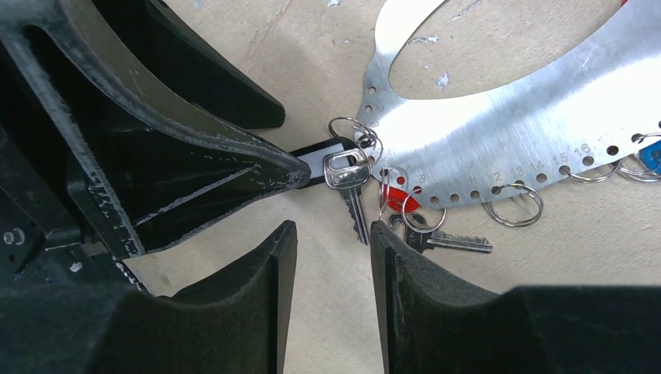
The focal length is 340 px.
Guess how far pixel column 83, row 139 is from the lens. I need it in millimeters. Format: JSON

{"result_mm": 82}

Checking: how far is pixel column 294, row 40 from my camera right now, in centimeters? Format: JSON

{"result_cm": 18.5}

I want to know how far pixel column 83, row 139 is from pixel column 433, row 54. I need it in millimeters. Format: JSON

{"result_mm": 148}

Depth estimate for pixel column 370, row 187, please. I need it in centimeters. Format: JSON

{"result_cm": 18.2}

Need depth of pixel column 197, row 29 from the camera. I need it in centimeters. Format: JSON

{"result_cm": 20.1}

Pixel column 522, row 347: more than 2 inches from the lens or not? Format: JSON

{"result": false}

